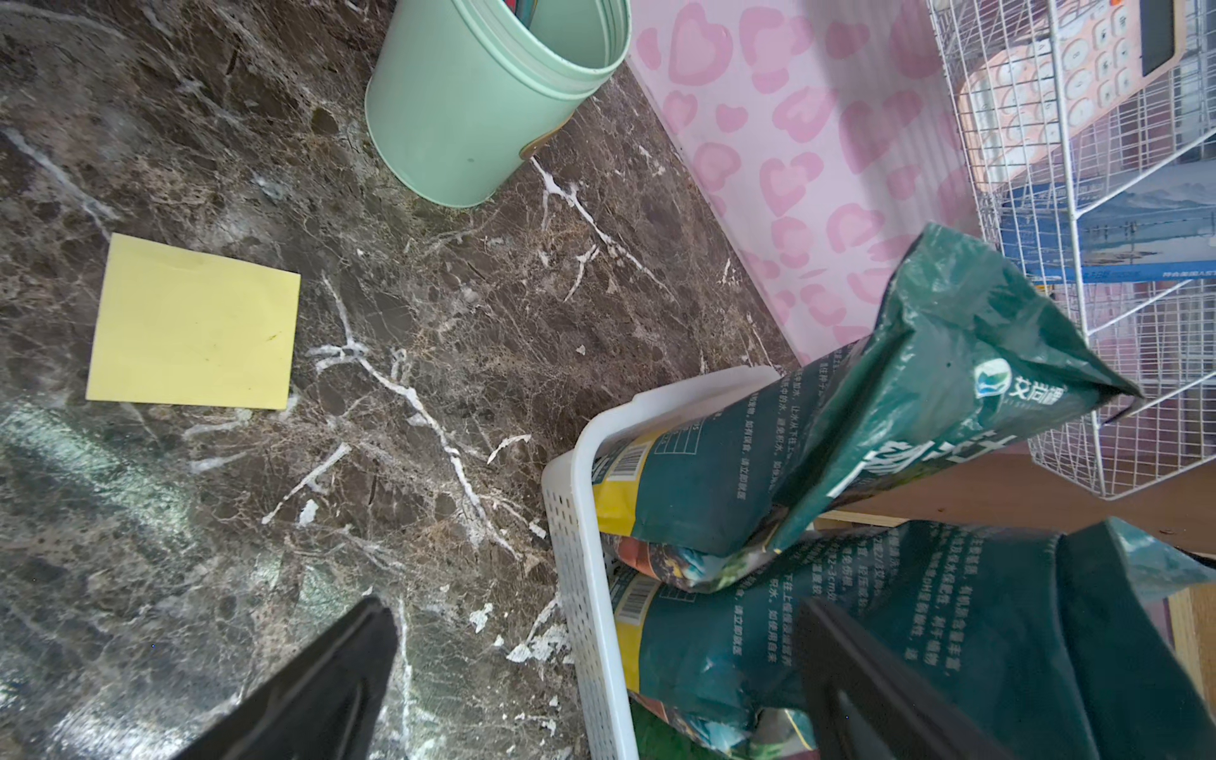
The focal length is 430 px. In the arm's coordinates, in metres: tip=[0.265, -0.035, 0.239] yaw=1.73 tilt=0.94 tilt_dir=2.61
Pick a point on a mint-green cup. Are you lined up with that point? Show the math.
Mint-green cup: pixel (486, 100)
Going straight down, the gripper lands at: (355, 527)
Offset right in the picture ≈ 0.017 m
Offset up in the picture ≈ 0.214 m
Picture right, in the arm's axes = (cos(yaw), sin(yaw)) = (cos(1.73), sin(1.73)) = (-0.159, 0.987)
Picture up, in the arm's axes = (-sin(yaw), cos(yaw)) = (-0.987, -0.159)
Move = offset right · picture right + offset up · picture up = 0.017 · (-0.159, 0.987) + 0.214 · (-0.987, -0.159) = (-0.214, -0.017) m
Target = tip + move = (0.265, -0.035) + (-0.214, -0.017) = (0.051, -0.052) m
Length of the move = √((-0.214)² + (-0.017)²) = 0.215 m
Lined up (within 0.02 m)? 0.215 ≥ 0.02, so no
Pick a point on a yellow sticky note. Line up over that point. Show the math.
Yellow sticky note: pixel (191, 322)
Going straight down, the gripper lands at: (355, 527)
Offset right in the picture ≈ -0.090 m
Offset up in the picture ≈ 0.105 m
Picture right, in the arm's axes = (cos(yaw), sin(yaw)) = (cos(1.73), sin(1.73)) = (-0.159, 0.987)
Picture up, in the arm's axes = (-sin(yaw), cos(yaw)) = (-0.987, -0.159)
Move = offset right · picture right + offset up · picture up = -0.090 · (-0.159, 0.987) + 0.105 · (-0.987, -0.159) = (-0.089, -0.106) m
Target = tip + move = (0.265, -0.035) + (-0.089, -0.106) = (0.176, -0.141) m
Length of the move = √((-0.089)² + (-0.106)²) = 0.138 m
Lined up before moving (within 0.02 m)? 0.138 ≥ 0.02, so no
